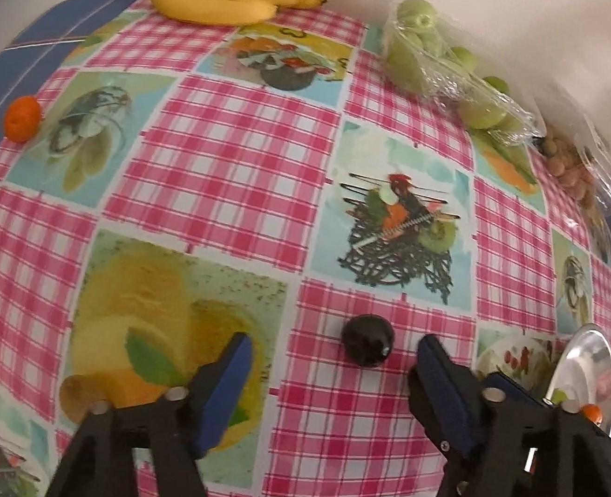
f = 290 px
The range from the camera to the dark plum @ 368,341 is 12.7 cm.
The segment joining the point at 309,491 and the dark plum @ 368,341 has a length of 9.0 cm.
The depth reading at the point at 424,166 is 19.6 cm.
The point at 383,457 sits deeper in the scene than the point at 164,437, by 7.0 cm.
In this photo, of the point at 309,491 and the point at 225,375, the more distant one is the point at 309,491.
